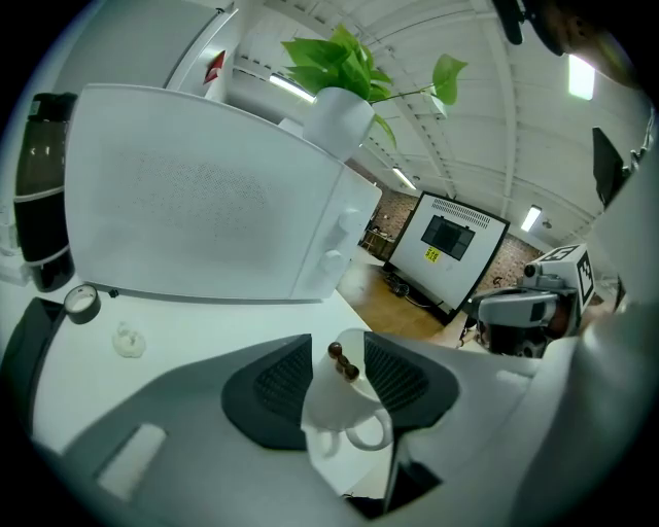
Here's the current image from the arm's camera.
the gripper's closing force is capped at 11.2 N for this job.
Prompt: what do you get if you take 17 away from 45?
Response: 28

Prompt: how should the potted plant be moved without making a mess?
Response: hold it by the pot and keep it upright so nothing spills.

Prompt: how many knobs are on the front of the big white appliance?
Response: two knobs

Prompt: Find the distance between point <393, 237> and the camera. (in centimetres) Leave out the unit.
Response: 437.5

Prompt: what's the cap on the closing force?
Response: it's capped at 11.2 N.

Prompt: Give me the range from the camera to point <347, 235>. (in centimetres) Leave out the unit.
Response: 26.2

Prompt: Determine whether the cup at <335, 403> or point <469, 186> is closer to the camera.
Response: cup at <335, 403>

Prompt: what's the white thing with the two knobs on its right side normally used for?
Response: it looks like a microwave, which is used for heating food.

